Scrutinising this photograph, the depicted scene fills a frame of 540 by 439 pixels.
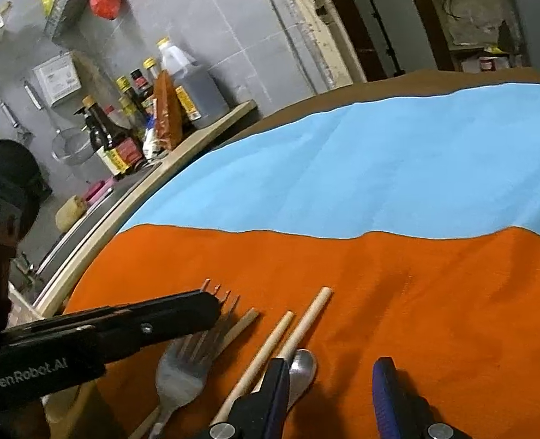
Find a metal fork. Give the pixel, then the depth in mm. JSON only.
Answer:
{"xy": [185, 371], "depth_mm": 151}

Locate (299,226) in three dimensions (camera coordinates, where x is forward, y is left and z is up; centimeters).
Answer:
(20.5, -1.8, -0.4)

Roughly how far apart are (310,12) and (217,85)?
31.5 centimetres

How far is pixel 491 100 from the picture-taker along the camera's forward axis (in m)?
0.19

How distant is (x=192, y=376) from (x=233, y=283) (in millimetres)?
63

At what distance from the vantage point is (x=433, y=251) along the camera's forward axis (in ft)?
0.45

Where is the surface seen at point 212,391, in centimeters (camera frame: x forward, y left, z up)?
(14.3, 3.0, -7.9)

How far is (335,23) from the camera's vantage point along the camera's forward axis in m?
0.57

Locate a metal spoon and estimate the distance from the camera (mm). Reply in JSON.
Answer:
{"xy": [303, 371], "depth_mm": 125}

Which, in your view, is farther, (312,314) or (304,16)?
(304,16)

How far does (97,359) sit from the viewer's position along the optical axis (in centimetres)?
10.5

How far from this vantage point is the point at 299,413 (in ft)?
0.37

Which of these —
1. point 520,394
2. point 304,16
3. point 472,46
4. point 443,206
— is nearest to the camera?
point 520,394

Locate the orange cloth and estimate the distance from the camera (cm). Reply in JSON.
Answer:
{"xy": [433, 330], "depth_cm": 11.0}

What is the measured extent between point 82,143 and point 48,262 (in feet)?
1.26

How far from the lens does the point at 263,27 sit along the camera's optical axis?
0.61 metres

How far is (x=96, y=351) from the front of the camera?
0.10m

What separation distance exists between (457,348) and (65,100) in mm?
1172

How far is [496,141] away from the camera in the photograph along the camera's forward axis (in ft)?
0.52

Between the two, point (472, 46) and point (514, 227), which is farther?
point (472, 46)
